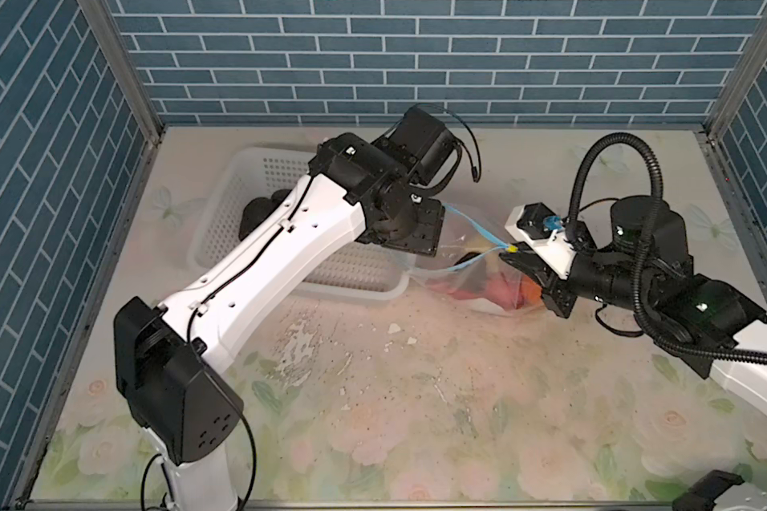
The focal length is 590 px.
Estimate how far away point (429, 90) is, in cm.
120.0
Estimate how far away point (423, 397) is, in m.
0.879
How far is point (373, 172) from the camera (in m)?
0.533
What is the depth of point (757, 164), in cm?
114.1
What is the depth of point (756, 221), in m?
1.146
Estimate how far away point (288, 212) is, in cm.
51.1
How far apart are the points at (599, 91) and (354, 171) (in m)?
0.812
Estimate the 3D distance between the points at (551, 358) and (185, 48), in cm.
86.1
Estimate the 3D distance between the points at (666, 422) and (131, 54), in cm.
111.4
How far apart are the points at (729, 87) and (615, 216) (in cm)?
75.3
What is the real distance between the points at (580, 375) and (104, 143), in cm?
92.4
